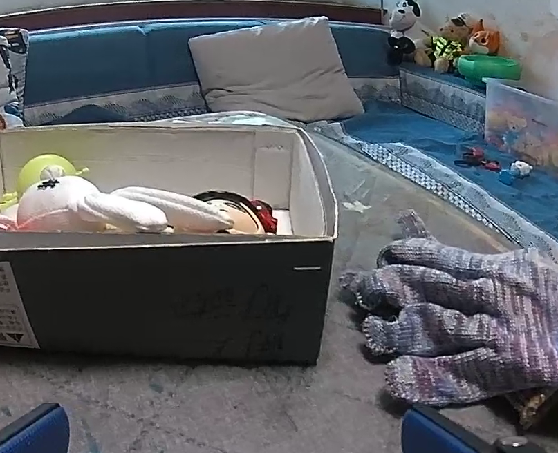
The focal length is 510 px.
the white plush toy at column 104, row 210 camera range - 22.5 centimetres.
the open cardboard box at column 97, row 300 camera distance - 22.3 centimetres.
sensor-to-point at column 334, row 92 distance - 199.5 centimetres.
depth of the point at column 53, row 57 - 165.6 centimetres.
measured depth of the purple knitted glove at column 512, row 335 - 22.9 centimetres.
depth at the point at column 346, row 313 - 29.7 centimetres.
